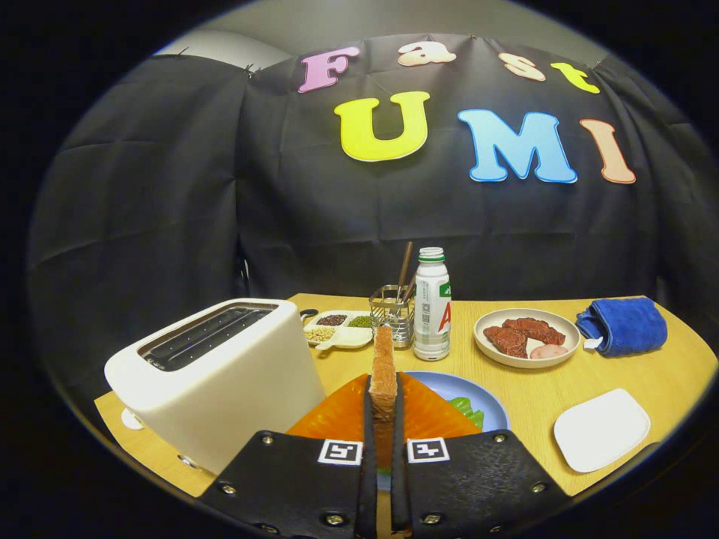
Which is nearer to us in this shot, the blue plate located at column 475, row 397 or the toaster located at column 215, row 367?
The toaster.

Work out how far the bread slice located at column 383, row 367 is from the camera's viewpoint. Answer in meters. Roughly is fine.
0.13 m.

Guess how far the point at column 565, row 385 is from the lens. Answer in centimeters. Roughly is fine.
22 cm.

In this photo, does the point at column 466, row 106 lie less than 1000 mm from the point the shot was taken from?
Yes.

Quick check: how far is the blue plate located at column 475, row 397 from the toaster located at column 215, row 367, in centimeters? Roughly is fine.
29 cm.

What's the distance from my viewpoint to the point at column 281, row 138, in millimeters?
778 mm.

